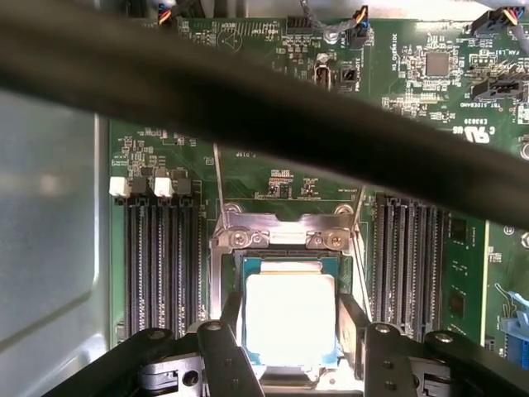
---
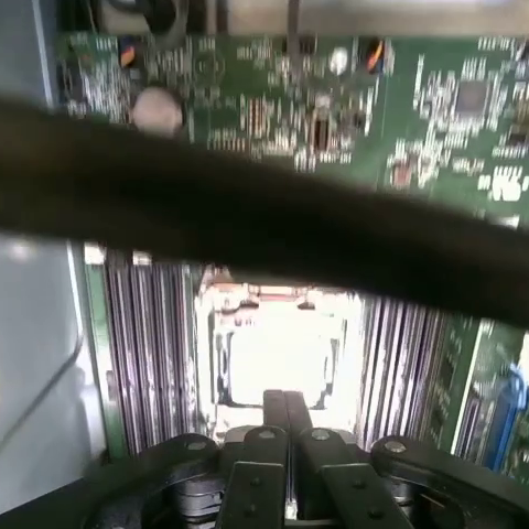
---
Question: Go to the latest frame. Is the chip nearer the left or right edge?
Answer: right

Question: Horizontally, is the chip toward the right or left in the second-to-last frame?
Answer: right

